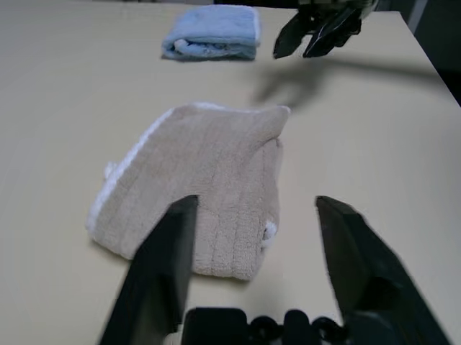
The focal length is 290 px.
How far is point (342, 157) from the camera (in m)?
0.278
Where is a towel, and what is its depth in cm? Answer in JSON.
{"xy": [213, 31], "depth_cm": 40.3}
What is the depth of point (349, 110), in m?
0.340
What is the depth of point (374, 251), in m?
0.076
